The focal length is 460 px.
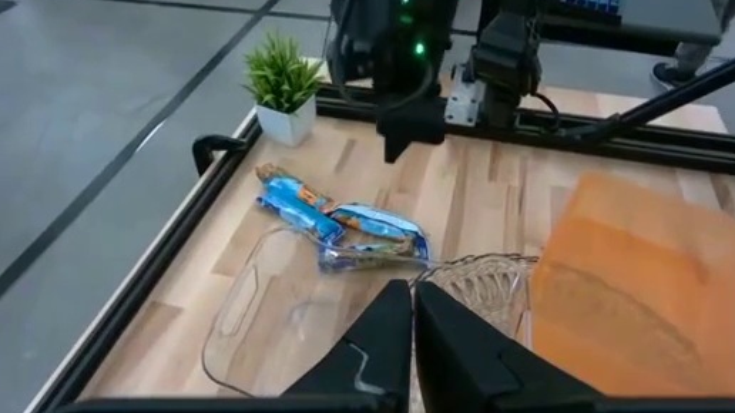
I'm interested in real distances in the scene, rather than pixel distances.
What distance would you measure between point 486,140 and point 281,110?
31.4cm

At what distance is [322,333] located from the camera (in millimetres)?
489

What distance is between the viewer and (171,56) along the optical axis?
2639 millimetres

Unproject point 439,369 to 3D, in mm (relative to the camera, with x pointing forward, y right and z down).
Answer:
(77, 12, 28)

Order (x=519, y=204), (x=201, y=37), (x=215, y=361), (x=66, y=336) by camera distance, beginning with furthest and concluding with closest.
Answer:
(x=201, y=37)
(x=66, y=336)
(x=519, y=204)
(x=215, y=361)

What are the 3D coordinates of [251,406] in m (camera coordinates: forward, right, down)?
(0.035, -0.009, 0.015)

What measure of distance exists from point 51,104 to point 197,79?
0.719 meters

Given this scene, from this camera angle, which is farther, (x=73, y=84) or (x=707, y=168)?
(x=73, y=84)

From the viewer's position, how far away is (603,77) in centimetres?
217.3

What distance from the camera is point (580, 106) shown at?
0.769m

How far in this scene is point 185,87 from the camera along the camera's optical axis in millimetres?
2405

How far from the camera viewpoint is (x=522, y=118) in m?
0.731

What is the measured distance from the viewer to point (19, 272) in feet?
5.221

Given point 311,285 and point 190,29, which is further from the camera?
point 190,29

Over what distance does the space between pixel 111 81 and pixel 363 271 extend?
2.451m

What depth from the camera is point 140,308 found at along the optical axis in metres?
0.515

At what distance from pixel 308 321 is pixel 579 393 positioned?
1.525 feet

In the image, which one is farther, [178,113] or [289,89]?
[178,113]

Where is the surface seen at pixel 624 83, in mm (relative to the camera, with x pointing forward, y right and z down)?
(2140, 1194, -571)

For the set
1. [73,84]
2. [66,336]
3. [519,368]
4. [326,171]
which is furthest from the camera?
[73,84]

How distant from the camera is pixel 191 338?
0.488m

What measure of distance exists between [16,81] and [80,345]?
268.3cm

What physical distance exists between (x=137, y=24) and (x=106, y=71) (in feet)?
1.844
